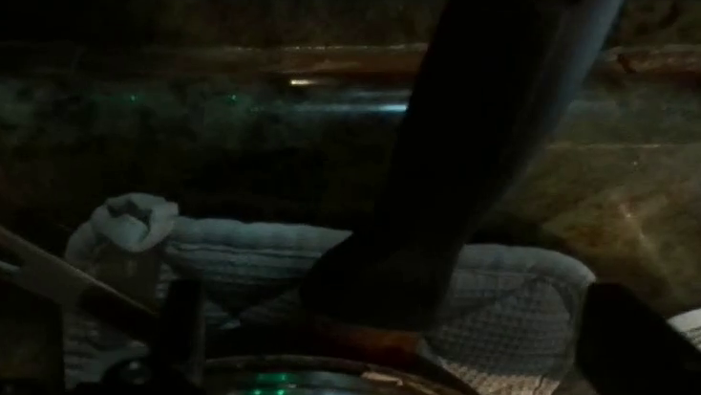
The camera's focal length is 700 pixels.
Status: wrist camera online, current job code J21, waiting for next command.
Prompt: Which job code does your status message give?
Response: J21

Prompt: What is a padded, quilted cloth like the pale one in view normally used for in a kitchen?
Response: Protecting against heat

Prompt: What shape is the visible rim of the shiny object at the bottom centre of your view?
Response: The rim is a curved arc.

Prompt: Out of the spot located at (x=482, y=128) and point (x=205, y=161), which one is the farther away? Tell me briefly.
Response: Point (x=205, y=161).

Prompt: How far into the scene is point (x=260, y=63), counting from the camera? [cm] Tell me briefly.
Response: Close to 37.7 centimetres.

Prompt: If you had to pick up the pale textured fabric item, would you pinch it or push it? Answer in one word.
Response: Pinch

